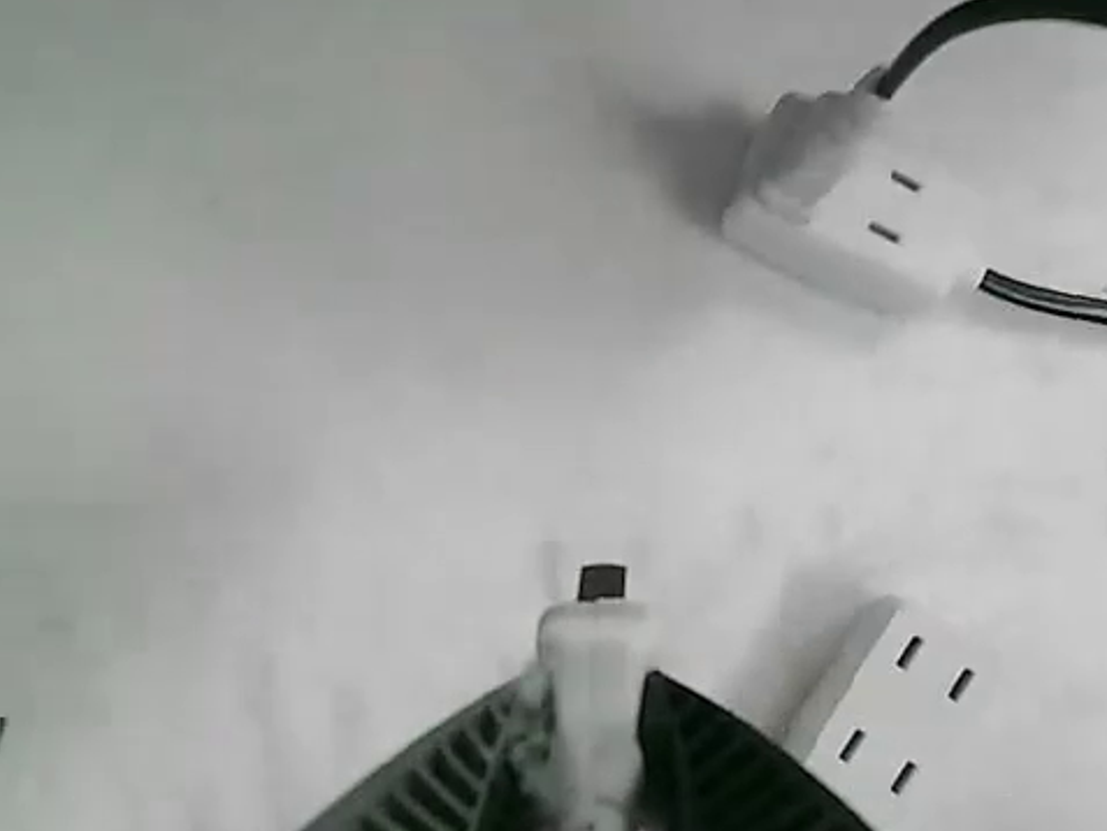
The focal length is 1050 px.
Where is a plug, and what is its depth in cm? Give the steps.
Pixel: (841, 203)
Opposite edges: (753, 144), (971, 253)
Span in the image = √((971 - 753)² + (253 - 144)²) = 244 px
Actual span ≈ 4.9 cm
Distance = focal length · actual span / span in the image = 1050 · 4.9 / 244 = 21.1 cm
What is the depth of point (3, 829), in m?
0.18
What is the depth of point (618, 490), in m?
0.21
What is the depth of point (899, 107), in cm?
21.0
